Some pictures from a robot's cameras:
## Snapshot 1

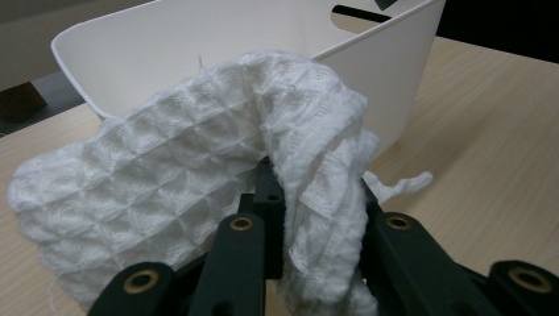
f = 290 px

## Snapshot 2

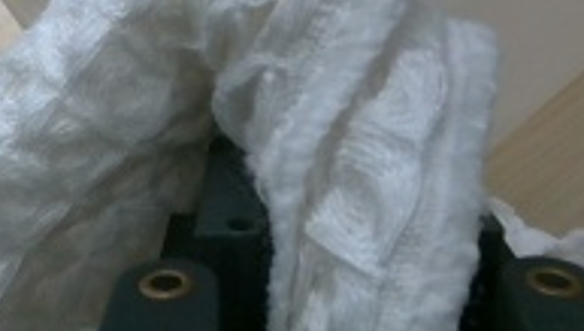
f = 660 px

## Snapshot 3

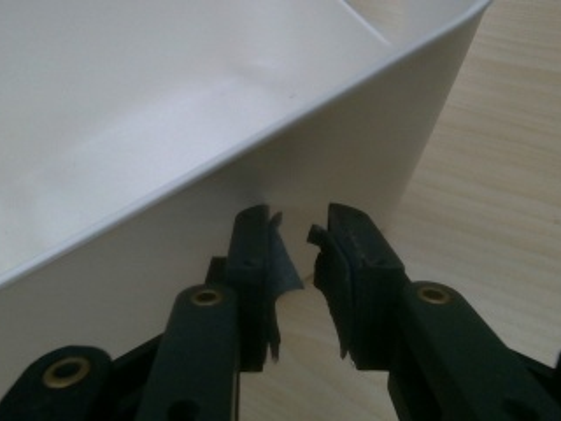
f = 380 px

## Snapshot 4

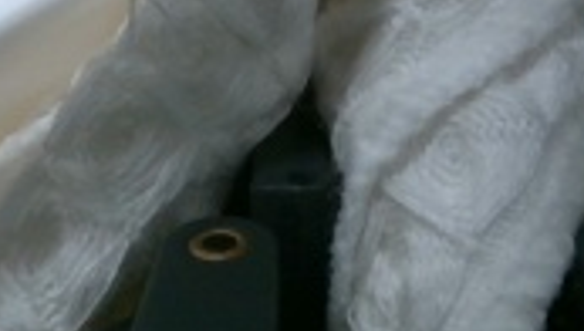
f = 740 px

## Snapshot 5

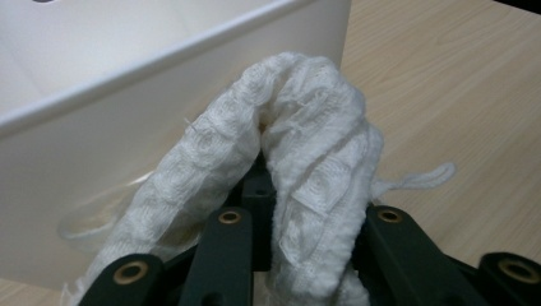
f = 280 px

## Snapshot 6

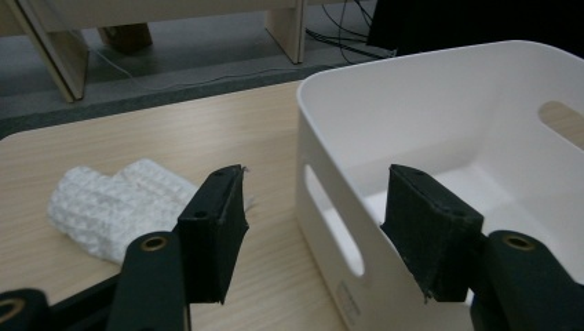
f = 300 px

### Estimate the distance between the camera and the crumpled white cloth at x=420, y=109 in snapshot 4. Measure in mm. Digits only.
76

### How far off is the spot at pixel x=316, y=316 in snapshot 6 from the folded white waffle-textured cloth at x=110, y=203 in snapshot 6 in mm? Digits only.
206

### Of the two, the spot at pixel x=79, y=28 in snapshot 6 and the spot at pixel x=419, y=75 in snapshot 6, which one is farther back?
spot at pixel x=79, y=28 in snapshot 6

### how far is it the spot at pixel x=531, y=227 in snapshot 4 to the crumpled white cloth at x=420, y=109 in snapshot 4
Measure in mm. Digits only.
16

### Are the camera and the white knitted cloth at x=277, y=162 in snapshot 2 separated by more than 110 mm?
no

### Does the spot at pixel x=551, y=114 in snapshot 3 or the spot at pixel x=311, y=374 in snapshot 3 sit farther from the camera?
spot at pixel x=551, y=114 in snapshot 3

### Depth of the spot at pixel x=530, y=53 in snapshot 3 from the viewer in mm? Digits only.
265

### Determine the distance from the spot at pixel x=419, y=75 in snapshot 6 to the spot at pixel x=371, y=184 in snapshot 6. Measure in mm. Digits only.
121

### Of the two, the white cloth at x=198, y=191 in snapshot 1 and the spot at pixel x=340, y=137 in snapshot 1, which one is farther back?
white cloth at x=198, y=191 in snapshot 1

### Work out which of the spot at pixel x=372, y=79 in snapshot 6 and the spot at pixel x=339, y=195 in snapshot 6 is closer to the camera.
spot at pixel x=339, y=195 in snapshot 6

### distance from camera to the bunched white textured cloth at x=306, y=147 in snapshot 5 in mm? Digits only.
79

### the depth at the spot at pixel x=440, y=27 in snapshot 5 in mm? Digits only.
325

